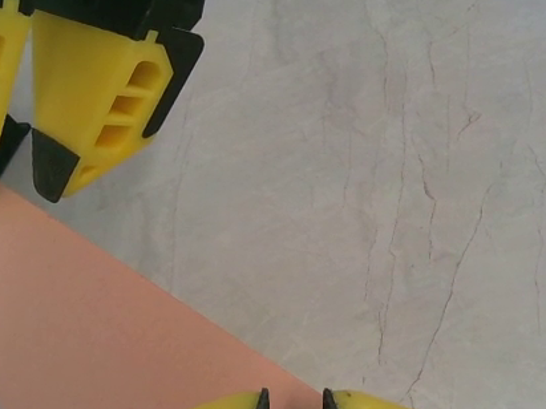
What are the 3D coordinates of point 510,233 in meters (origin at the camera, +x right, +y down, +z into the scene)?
(0.103, 0.012, 0.220)

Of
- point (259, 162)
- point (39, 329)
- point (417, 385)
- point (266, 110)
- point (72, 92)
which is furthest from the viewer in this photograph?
point (266, 110)

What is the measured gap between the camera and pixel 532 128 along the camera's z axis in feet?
0.821

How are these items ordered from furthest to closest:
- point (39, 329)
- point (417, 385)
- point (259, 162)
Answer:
point (259, 162), point (417, 385), point (39, 329)

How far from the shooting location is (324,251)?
236mm

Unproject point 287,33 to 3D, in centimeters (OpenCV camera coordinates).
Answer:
(1.0, -11.0, 34.1)

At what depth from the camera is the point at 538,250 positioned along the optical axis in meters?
0.212

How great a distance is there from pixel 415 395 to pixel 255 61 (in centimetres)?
22.3

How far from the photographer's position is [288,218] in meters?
0.253

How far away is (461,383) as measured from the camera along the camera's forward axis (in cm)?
18.9

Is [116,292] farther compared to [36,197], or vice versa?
[36,197]

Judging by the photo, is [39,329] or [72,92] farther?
[72,92]

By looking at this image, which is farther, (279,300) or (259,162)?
(259,162)

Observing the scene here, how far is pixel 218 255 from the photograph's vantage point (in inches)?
9.81

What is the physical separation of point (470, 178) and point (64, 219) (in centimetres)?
21.2

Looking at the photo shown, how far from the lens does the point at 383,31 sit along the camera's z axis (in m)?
0.320

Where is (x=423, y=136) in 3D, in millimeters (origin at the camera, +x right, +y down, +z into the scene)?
(77, -35, 264)

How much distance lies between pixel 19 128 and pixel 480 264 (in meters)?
0.284

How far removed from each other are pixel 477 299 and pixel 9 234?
0.555 ft

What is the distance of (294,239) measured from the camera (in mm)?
244

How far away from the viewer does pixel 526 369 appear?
18.6 cm

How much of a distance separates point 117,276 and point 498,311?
5.82 inches

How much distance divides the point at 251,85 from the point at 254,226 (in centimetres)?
10.4
